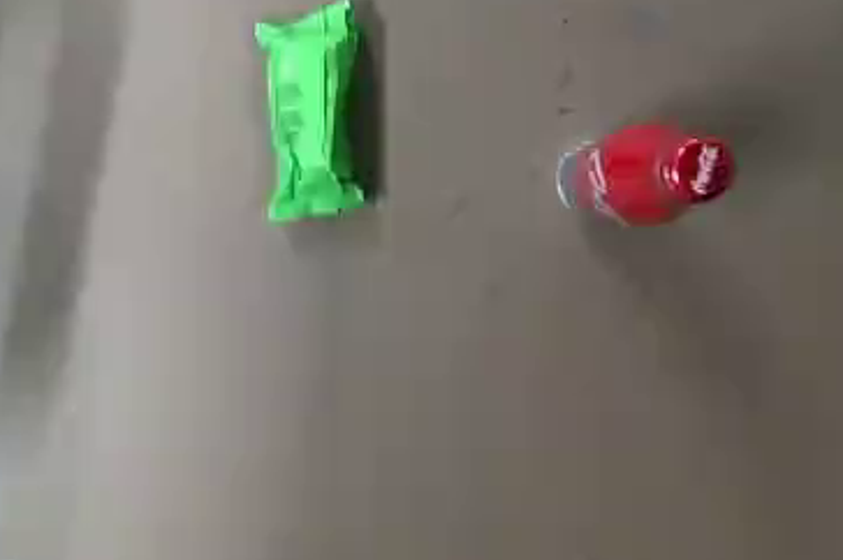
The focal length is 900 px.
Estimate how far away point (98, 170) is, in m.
0.559
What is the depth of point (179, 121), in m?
0.556
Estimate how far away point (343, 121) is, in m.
0.537
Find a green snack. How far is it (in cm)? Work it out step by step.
Pixel: (313, 49)
Edges: (305, 17), (320, 216)
Size in pixels = √((320 - 305)² + (216 - 17)²) = 200 px
True size ≈ 11.9 cm
Depth = focal length × true size / size in pixels = 900 × 11.9 / 200 = 53.5 cm
